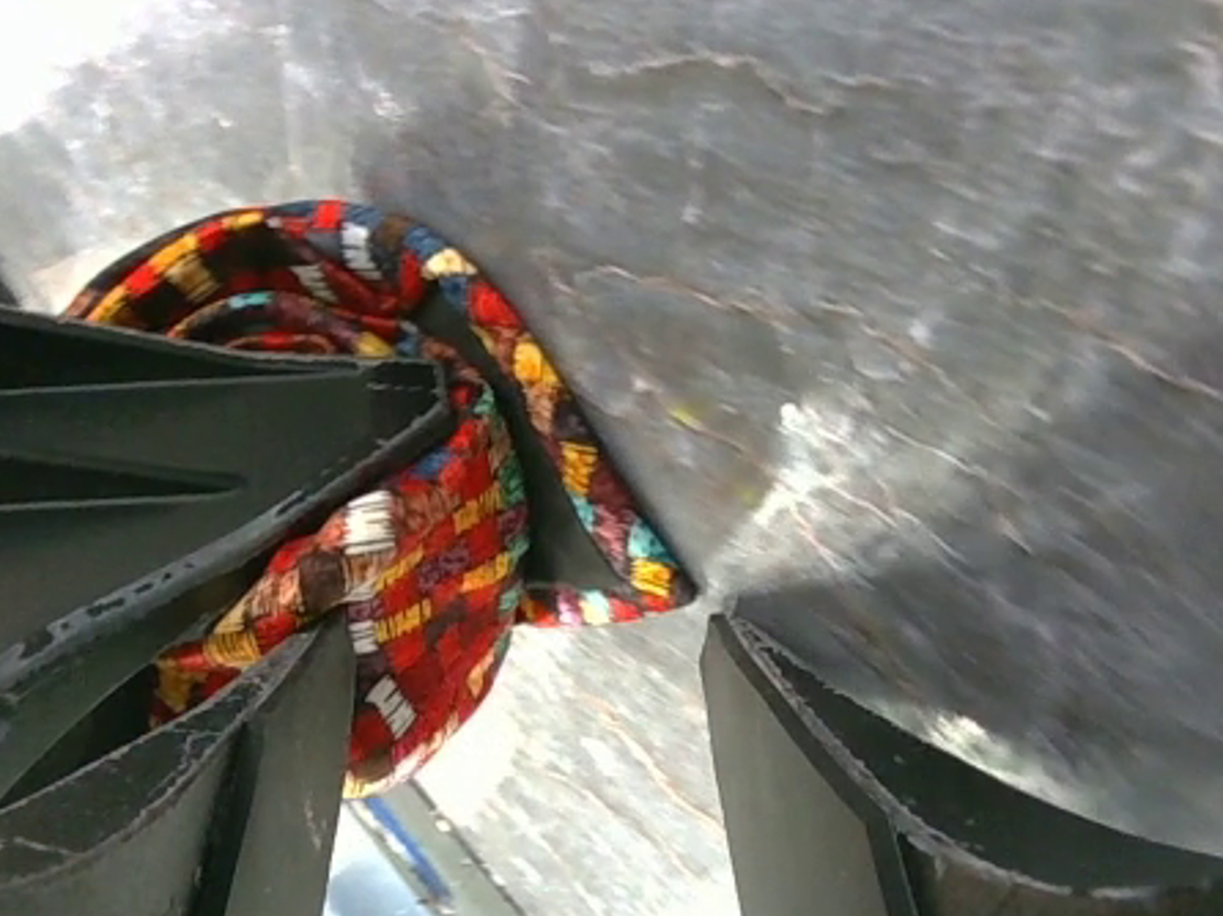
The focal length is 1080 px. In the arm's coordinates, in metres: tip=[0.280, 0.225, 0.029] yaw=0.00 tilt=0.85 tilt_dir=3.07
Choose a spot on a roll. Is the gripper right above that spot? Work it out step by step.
Roll: at (426, 519)
Where the gripper would land: (621, 574)
Error right in the picture ≈ -0.017 m
Error up in the picture ≈ 0.013 m
Picture right, in the arm's axes = (cos(yaw), sin(yaw)) = (cos(0.00), sin(0.00)) = (1.000, 0.000)
Picture up, in the arm's axes = (-sin(yaw), cos(yaw)) = (0.000, 1.000)
Move = error right × picture right + error up × picture up = -0.017 × (1.000, 0.000) + 0.013 × (0.000, 1.000) = (-0.017, 0.013) m
Target = tip + move = (0.280, 0.225) + (-0.017, 0.013) = (0.263, 0.238) m
Length of the move = √((-0.017)² + 0.013²) = 0.021 m
Lined up (within 0.02 m)? 0.021 ≥ 0.02, so no
